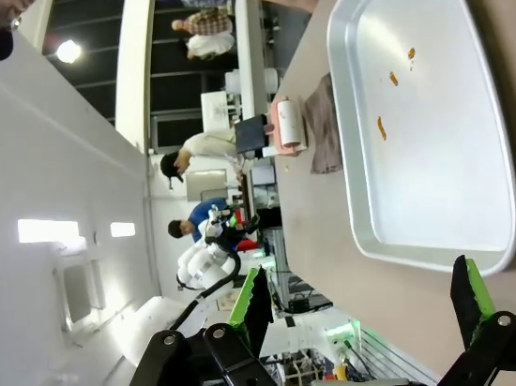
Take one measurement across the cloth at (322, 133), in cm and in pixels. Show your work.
True span ≈ 16.1 cm
Edges: (317, 87), (327, 172)
Span in the image = √((327 − 317)² + (172 − 87)²) = 86 px
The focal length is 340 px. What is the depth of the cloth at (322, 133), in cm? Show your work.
Distance from the camera = focal length × true span ÷ span in the image = 340 × 16.1 ÷ 86 = 63.7 cm
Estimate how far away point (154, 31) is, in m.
5.980
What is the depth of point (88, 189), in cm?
337.7
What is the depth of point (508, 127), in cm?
21.4
